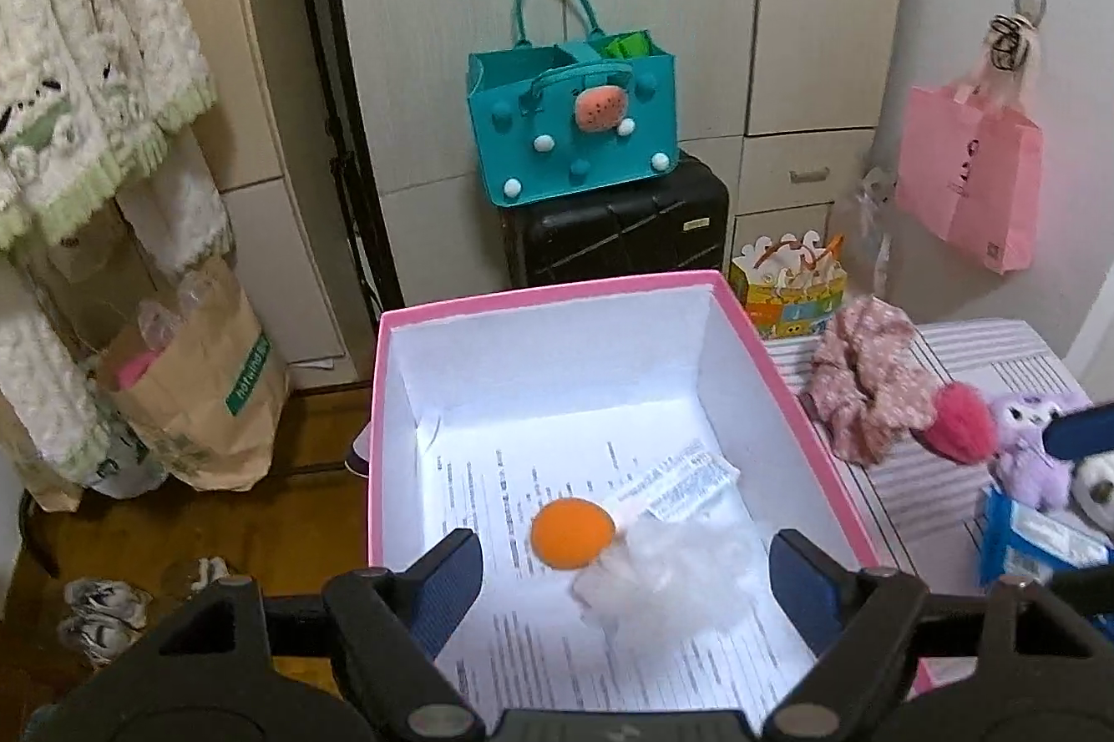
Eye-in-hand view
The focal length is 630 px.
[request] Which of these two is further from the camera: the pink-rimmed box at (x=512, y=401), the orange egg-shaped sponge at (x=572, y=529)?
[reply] the pink-rimmed box
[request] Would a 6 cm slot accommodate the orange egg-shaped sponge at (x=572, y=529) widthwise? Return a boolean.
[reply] true
